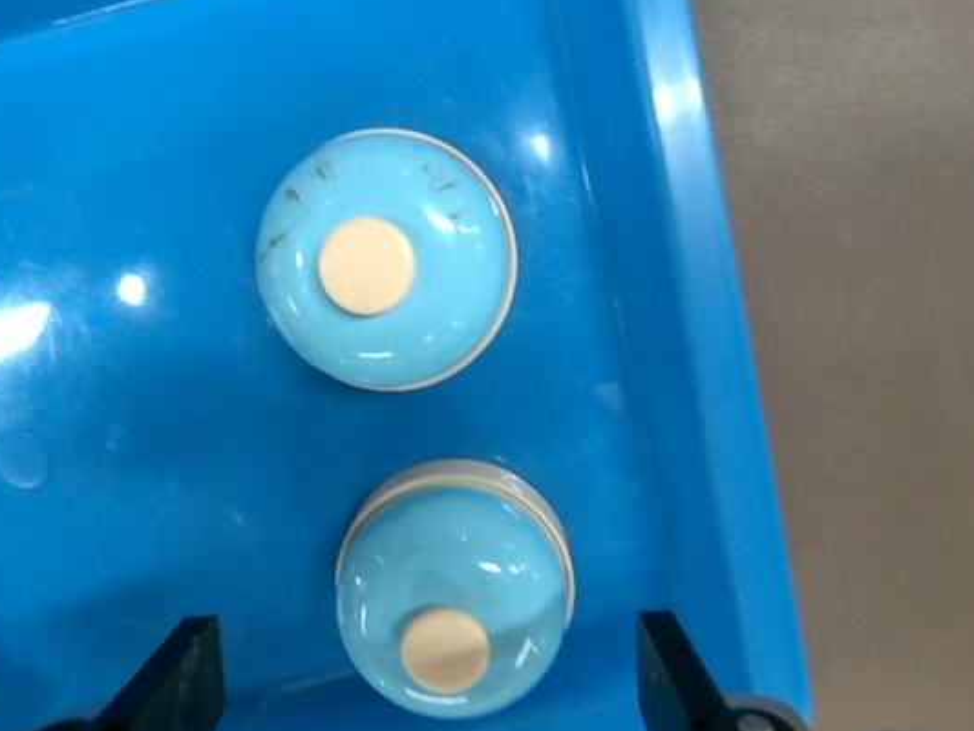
[request] Please state the horizontal and vertical adjustment that aligns the gripper's axis with the tray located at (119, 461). Measure in centimetres.
[reply] left 8.9, then up 2.9
[request] How far ahead of the fingertips is the tray, measured along the gripper's pointing direction (centimetres)? Just the number.
[reply] 3.8
